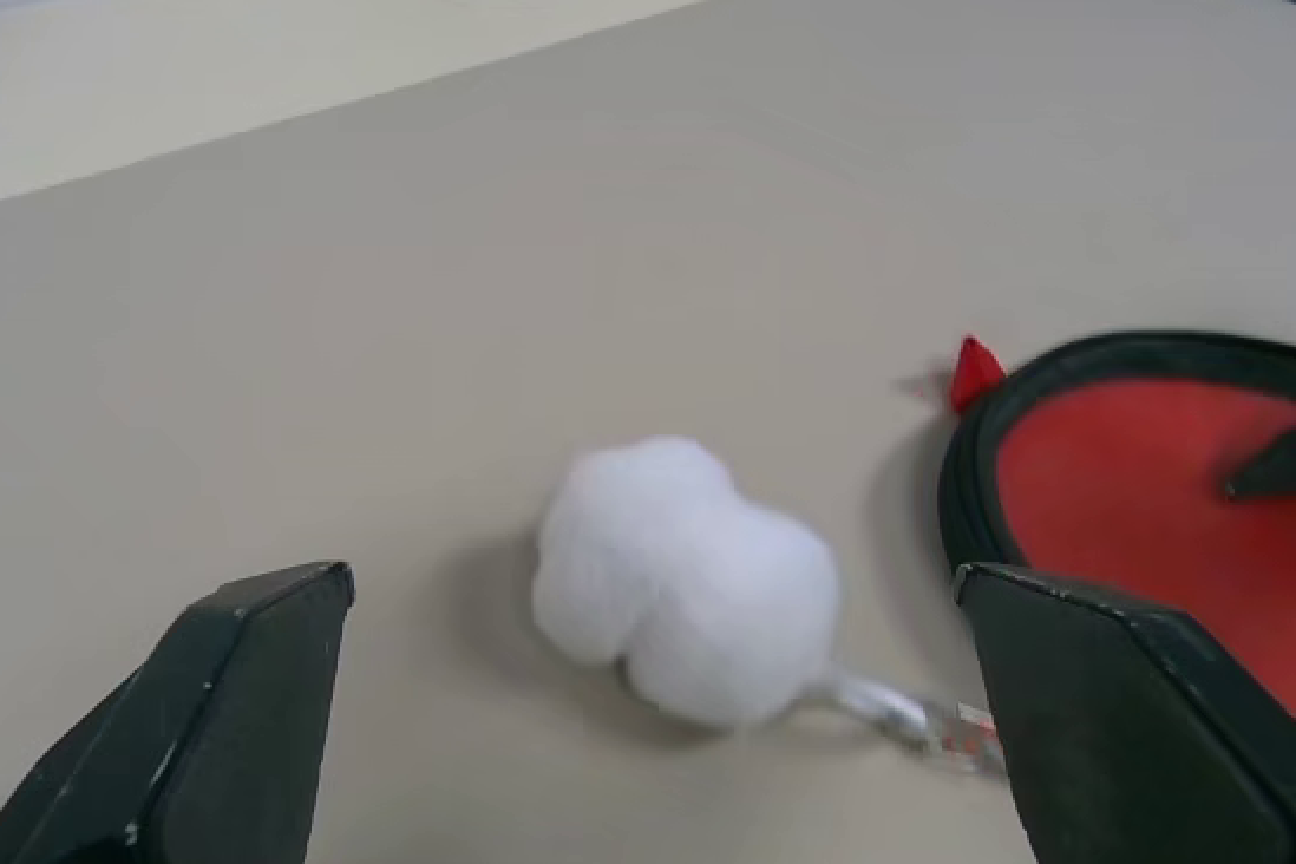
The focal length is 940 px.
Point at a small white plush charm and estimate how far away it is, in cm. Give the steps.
Location: (673, 579)
Edge pixels: (553, 506), (933, 716)
Apparent size = √((933 − 553)² + (716 − 506)²) = 434 px
Actual size ≈ 9.4 cm
Distance = focal length × actual size ÷ apparent size = 940 × 9.4 ÷ 434 = 20.4 cm
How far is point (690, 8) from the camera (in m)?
0.527
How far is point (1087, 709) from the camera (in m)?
0.079
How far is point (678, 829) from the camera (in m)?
0.181
